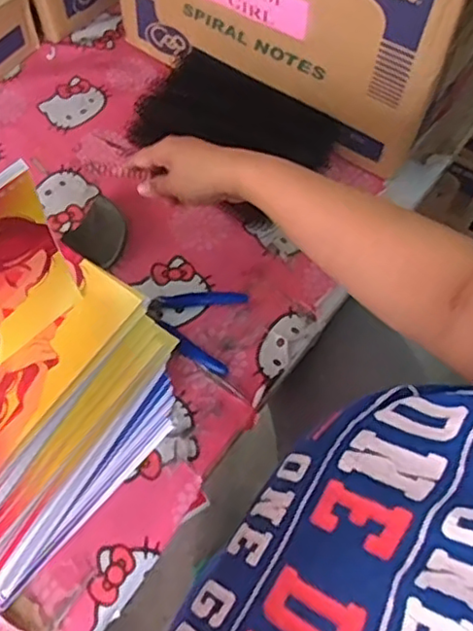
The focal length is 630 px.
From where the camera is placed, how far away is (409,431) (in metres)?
0.329

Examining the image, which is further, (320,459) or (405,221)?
(405,221)

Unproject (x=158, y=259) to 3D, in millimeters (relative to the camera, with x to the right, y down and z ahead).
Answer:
(-84, -63, 674)

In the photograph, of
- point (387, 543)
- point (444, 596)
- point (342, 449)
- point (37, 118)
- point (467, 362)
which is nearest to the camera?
point (444, 596)

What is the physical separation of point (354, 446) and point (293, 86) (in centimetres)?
47.2

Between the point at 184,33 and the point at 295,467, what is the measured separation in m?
0.563

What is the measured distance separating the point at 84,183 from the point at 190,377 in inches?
10.29

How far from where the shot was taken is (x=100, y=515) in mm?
580

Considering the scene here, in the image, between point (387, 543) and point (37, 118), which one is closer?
point (387, 543)

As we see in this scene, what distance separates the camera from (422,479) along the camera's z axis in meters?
0.305

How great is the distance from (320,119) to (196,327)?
27.2cm

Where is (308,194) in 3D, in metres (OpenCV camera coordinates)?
(0.059, -0.101, 0.515)

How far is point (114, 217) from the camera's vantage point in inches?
26.58

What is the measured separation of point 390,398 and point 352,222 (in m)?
0.181

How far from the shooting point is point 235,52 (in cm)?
69.5

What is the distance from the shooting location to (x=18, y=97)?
75.9 centimetres

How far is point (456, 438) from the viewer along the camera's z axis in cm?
30.8

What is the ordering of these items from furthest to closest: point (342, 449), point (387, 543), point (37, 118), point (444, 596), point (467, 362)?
point (37, 118), point (467, 362), point (342, 449), point (387, 543), point (444, 596)

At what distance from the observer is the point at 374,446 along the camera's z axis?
1.088 ft

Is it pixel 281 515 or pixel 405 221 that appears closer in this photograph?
pixel 281 515

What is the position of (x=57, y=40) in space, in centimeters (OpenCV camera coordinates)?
(-24.5, -37.7, 79.3)

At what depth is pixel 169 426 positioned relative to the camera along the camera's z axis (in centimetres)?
61.2

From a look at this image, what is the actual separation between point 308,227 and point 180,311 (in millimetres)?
191
